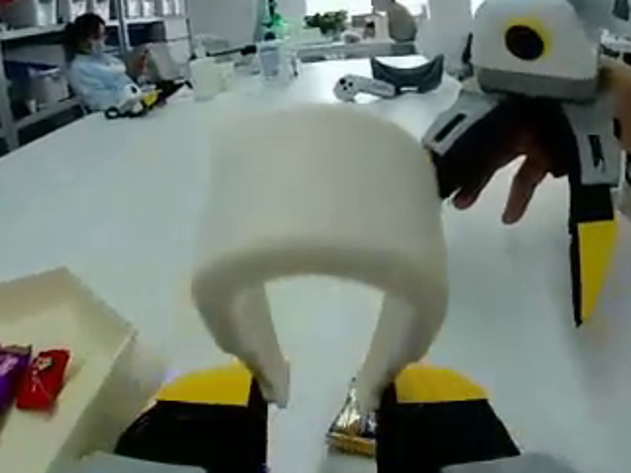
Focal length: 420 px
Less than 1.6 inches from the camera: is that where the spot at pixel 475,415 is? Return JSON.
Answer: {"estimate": false}
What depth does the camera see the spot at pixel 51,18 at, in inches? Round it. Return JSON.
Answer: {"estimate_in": 83}
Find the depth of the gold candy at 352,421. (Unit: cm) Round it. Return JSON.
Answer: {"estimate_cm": 18}
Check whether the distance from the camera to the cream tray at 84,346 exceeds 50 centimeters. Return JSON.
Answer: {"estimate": false}
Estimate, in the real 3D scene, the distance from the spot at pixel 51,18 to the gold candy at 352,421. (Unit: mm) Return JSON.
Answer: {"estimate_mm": 3060}
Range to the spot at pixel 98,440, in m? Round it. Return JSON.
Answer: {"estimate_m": 0.17}
